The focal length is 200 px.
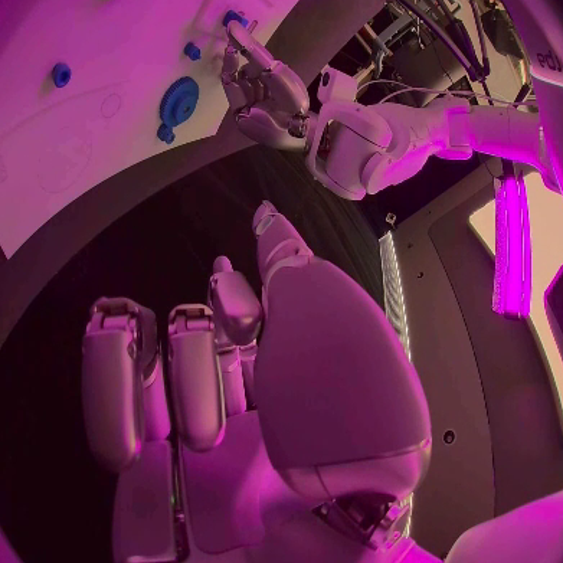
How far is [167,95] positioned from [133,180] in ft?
0.454

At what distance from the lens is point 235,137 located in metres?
0.487

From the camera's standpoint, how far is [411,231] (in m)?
2.397

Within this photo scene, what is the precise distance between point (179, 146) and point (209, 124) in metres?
0.069

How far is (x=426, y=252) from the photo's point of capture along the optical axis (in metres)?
1.939

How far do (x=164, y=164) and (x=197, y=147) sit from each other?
9.2cm

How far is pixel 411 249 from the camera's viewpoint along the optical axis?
2.196 metres

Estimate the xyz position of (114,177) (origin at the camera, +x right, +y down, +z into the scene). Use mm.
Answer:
(-243, -126, 207)

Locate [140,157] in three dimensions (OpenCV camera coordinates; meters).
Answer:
(-0.207, -0.150, 0.221)

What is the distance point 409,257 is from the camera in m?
2.141

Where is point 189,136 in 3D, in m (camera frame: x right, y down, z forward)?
(-0.167, -0.216, 0.297)

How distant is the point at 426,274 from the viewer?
1.779 m

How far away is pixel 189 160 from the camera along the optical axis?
376 mm

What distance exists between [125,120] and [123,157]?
0.168ft

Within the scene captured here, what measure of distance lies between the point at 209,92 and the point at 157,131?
102 millimetres

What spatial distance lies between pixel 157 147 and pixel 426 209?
3236mm

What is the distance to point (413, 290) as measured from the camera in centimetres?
181.9

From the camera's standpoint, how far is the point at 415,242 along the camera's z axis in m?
2.199
